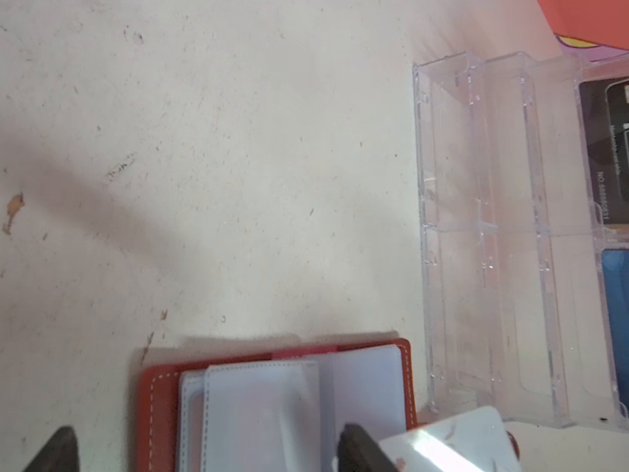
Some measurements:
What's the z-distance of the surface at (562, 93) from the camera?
Approx. 31.5 centimeters.
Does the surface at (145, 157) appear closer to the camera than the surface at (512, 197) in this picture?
Yes.
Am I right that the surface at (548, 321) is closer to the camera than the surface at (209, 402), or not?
No.
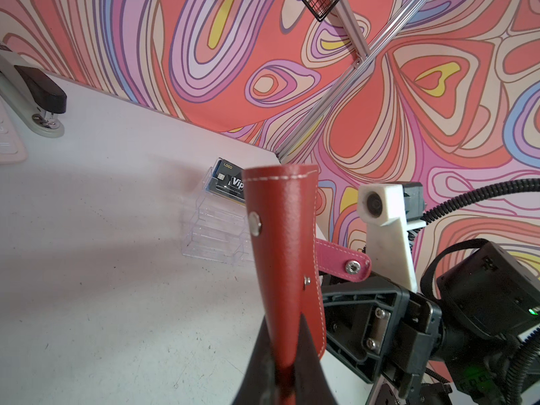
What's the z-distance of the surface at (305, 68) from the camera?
Approx. 70.6 centimeters.
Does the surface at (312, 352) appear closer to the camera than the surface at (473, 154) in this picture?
Yes.
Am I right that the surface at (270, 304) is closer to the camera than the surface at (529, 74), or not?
Yes.
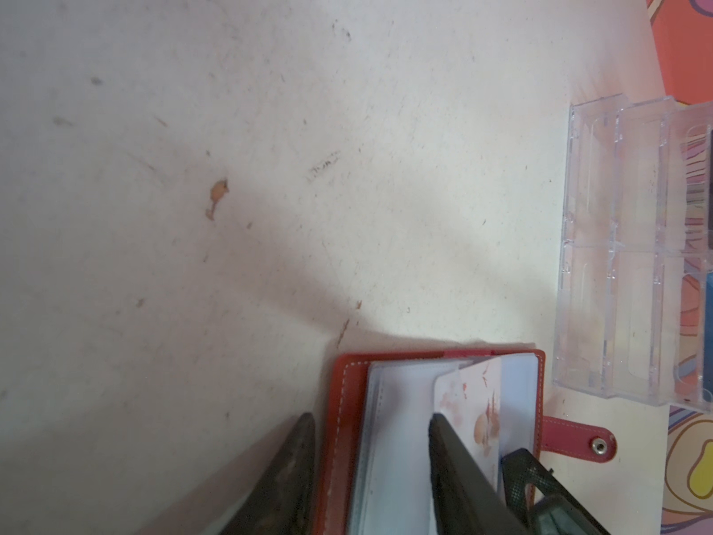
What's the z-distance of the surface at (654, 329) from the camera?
Approx. 20.6 centimeters.
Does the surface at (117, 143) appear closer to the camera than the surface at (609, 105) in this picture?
Yes.
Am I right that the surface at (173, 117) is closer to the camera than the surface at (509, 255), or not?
Yes.
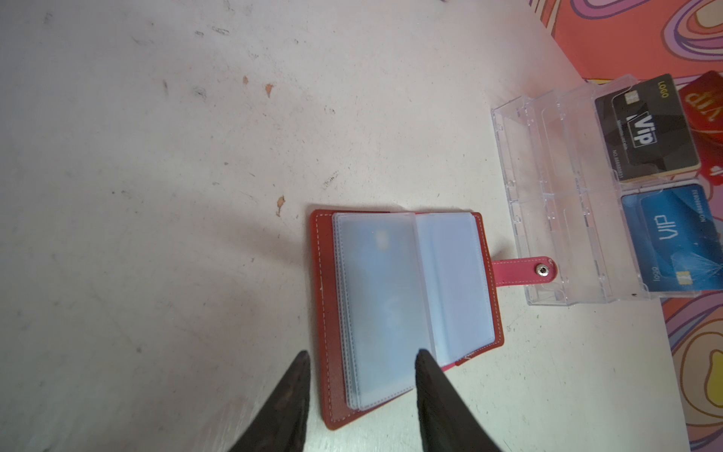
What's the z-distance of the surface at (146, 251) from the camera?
Approx. 10.3 centimeters.
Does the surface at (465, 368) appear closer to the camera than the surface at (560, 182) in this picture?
Yes.
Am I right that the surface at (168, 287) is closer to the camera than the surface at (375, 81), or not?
Yes.
